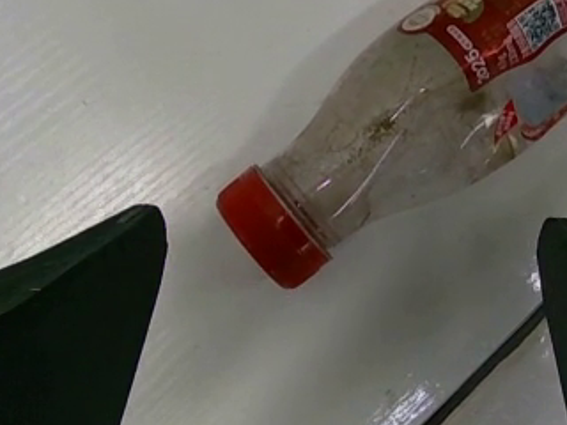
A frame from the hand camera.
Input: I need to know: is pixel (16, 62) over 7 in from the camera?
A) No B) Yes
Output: B) Yes
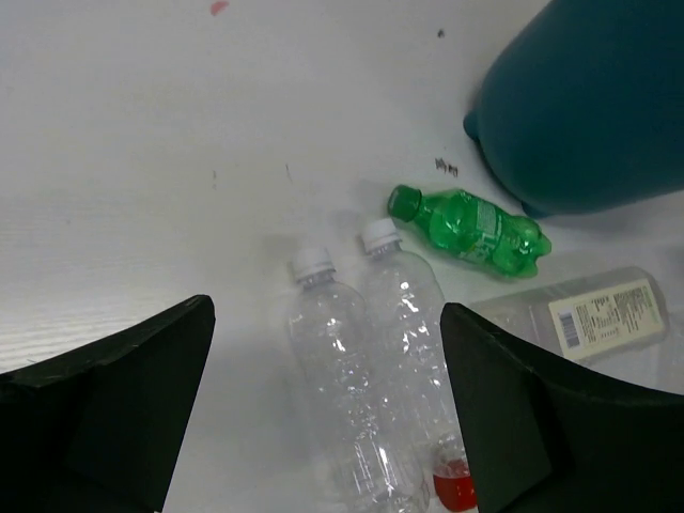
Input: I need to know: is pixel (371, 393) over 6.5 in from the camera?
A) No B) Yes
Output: B) Yes
